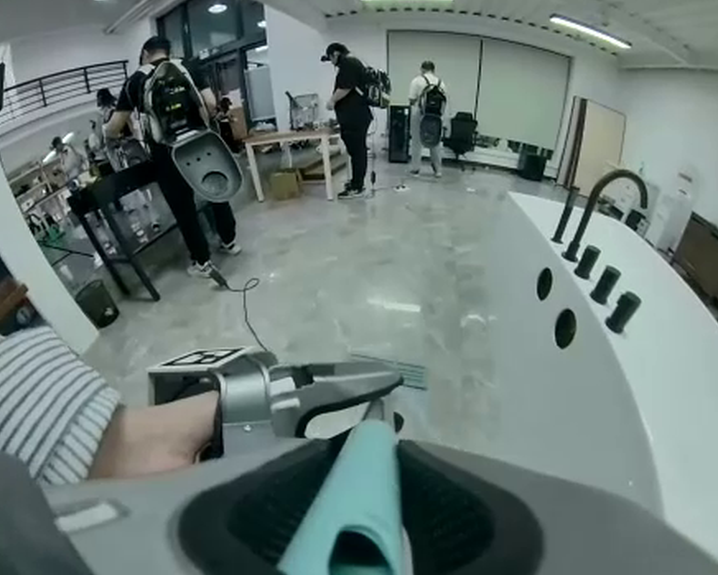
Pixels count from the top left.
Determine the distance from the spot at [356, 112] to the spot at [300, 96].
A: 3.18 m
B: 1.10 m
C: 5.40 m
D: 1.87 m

A

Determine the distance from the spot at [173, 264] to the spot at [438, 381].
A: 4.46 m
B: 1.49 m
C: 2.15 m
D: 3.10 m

C

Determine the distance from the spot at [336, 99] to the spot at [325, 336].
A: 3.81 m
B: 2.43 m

B

